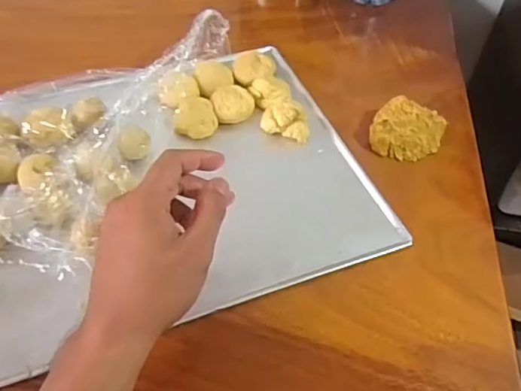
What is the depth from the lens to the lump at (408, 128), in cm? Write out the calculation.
Edge pixels: (373, 116), (439, 148)
Actual size across the line of sight ≈ 7.8 cm
Apparent size = √((439 - 373)² + (148 - 116)²) = 73 px
Focal length ≈ 500 px
Distance = focal length × actual size / apparent size = 500 × 7.8 / 73 = 53.4 cm
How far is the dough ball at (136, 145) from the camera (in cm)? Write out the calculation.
Edge pixels: (134, 125), (134, 160)
Actual size across the line of sight ≈ 3.5 cm
Apparent size = 160 - 125 = 35 px
Distance = focal length × actual size / apparent size = 500 × 3.5 / 35 = 50.0 cm
